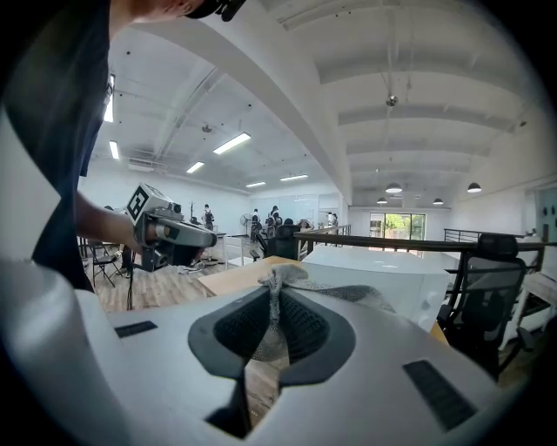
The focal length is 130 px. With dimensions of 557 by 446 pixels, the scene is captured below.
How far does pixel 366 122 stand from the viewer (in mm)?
2453

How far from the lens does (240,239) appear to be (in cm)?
178.1

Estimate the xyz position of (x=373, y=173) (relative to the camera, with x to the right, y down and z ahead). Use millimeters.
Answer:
(4166, -2092, 4798)

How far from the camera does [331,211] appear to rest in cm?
551.8

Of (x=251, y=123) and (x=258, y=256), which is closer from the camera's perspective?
(x=258, y=256)

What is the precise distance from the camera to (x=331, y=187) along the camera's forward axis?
213.28 inches

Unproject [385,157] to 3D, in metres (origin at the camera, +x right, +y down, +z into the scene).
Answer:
(3.801, -2.294, 3.629)

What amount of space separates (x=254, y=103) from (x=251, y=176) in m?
4.373

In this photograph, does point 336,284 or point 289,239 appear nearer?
point 336,284

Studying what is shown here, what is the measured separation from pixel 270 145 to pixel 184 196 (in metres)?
4.009

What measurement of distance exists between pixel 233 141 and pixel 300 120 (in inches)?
75.43

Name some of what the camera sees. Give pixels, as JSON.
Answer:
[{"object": "grey cloth", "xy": [277, 301]}]

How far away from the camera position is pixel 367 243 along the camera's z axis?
3.281 feet

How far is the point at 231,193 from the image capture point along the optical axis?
6.491 m

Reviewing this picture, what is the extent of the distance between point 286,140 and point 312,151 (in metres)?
2.539

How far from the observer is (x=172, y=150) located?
3643mm

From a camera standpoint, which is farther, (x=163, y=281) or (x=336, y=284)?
(x=163, y=281)

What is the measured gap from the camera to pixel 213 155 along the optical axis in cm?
451.5
